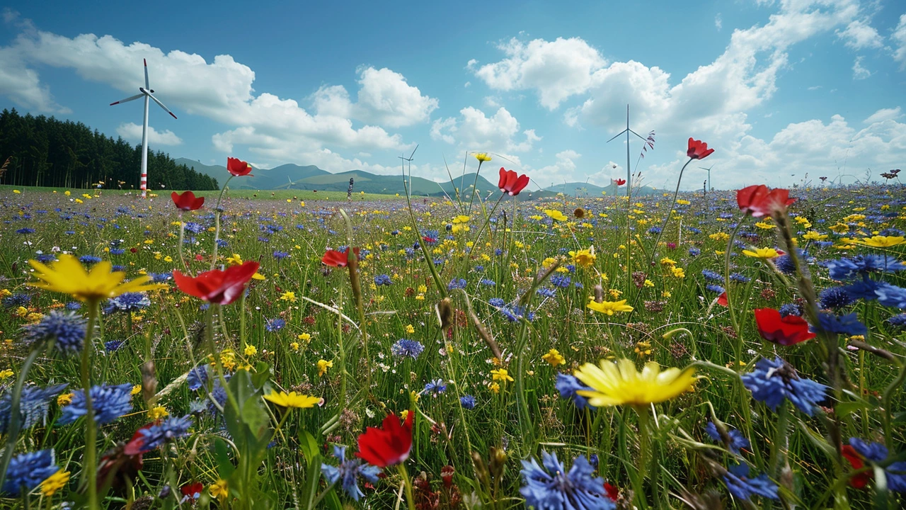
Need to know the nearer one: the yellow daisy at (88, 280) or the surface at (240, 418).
The yellow daisy at (88, 280) is closer to the camera.
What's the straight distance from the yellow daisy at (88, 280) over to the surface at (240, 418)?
Approximately 10.3 centimeters.
